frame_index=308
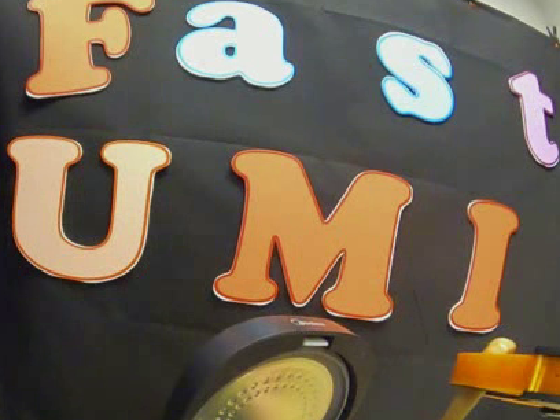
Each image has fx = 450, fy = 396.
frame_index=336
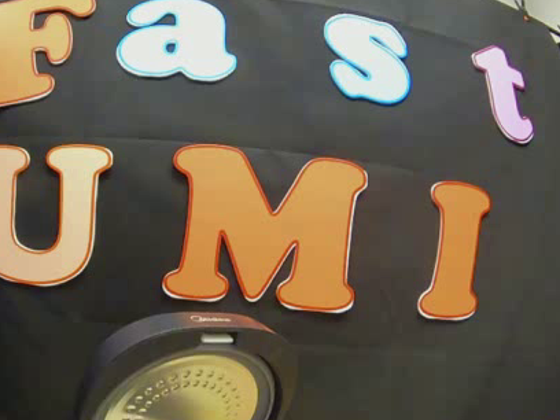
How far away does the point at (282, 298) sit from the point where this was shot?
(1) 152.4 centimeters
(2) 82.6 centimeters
2

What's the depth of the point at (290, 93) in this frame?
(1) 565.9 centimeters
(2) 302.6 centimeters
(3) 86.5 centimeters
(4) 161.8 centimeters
3

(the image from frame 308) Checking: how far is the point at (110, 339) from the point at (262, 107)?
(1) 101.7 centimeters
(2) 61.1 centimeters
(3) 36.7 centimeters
2

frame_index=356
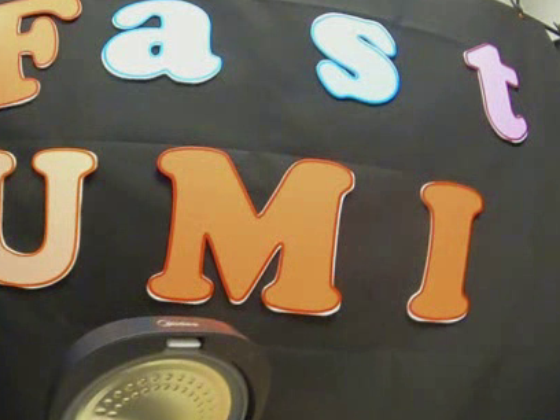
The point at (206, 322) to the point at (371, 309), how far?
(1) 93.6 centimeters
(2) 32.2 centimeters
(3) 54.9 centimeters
3

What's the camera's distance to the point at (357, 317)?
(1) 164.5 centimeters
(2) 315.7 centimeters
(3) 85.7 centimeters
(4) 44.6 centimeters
3

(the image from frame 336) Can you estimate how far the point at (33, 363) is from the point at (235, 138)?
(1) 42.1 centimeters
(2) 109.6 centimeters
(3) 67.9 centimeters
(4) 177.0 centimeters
3

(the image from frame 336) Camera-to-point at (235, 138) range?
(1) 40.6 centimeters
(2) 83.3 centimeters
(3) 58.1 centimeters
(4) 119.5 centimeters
2

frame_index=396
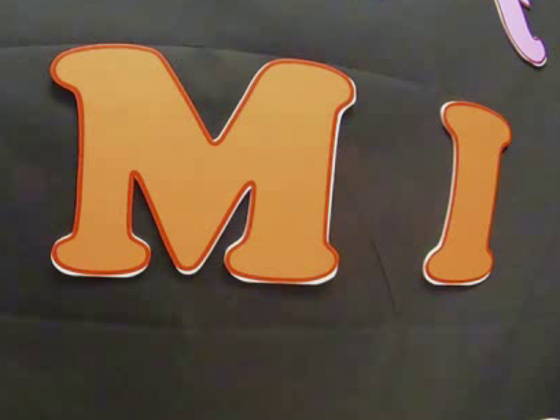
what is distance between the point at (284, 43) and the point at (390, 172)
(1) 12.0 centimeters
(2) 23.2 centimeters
2

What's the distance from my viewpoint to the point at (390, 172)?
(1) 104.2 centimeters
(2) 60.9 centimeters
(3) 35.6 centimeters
2

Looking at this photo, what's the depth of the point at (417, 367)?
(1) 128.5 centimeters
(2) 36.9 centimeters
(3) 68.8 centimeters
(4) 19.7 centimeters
3

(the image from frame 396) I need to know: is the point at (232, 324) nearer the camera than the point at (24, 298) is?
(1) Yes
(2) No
2

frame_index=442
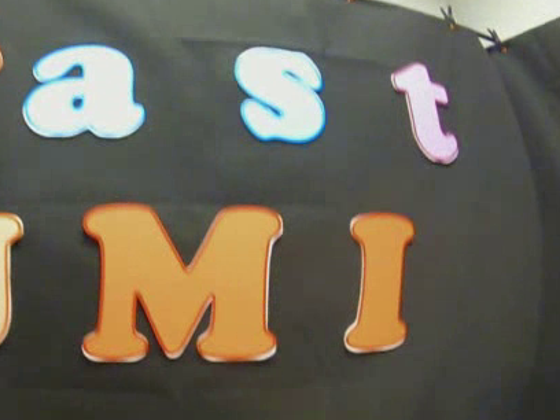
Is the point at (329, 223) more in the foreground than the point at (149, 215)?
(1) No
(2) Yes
1

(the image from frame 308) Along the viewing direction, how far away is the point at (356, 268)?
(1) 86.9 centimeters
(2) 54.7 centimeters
1

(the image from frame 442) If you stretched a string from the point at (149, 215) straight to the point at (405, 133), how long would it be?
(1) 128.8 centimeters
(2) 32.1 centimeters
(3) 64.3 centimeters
3

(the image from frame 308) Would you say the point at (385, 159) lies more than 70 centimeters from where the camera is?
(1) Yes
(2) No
1

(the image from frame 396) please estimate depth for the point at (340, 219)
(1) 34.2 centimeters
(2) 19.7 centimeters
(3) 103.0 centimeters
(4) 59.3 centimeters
4

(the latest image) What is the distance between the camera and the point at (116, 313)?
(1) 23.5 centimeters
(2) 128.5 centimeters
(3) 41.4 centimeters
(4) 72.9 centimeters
4

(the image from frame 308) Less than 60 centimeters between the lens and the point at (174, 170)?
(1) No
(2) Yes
1

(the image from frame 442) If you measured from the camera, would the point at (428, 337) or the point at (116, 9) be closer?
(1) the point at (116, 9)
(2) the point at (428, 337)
1

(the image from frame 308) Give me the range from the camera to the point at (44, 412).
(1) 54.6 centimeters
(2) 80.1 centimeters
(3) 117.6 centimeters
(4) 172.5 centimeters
2

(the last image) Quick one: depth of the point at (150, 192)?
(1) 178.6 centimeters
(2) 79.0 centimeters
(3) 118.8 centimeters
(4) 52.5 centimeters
2

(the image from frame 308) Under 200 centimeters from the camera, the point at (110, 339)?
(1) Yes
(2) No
1

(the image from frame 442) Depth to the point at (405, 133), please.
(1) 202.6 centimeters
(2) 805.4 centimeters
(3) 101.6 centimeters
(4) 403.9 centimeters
3

